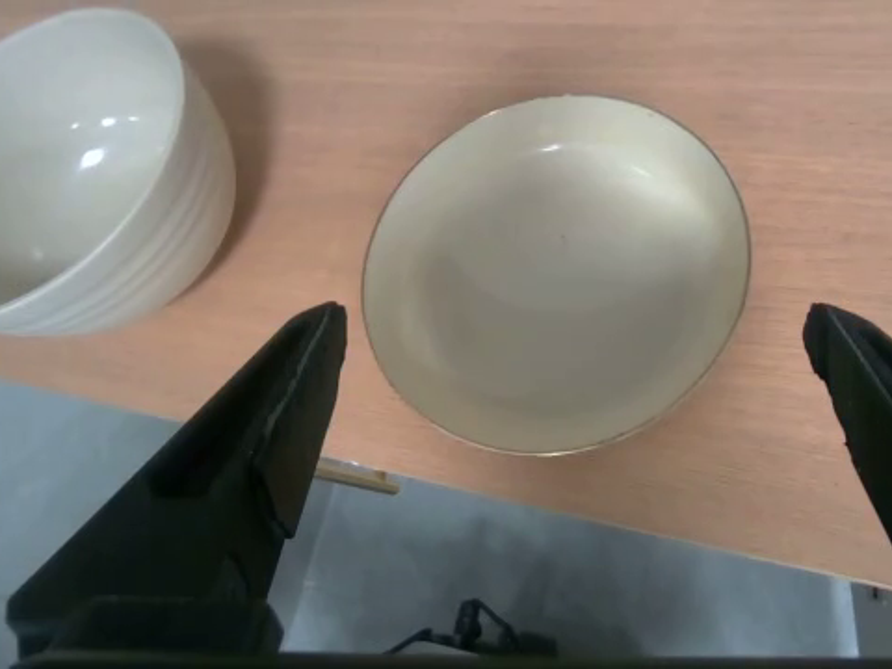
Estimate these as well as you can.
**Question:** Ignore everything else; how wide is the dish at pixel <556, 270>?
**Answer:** around 140 millimetres

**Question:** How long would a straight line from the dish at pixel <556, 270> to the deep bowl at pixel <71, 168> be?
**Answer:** around 252 millimetres

